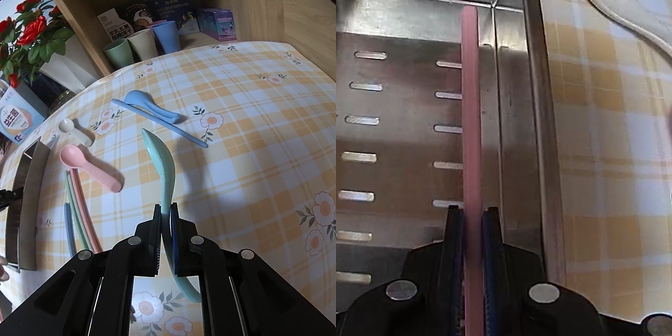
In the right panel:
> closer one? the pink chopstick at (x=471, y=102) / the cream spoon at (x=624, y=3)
The pink chopstick
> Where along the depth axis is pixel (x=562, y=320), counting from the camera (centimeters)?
~7.1 cm
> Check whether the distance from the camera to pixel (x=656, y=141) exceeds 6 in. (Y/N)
Y
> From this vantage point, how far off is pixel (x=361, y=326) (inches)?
~2.6 in
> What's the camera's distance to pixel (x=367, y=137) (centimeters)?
~15.0 cm
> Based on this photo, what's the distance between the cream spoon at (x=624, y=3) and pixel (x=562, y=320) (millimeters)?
~196 mm
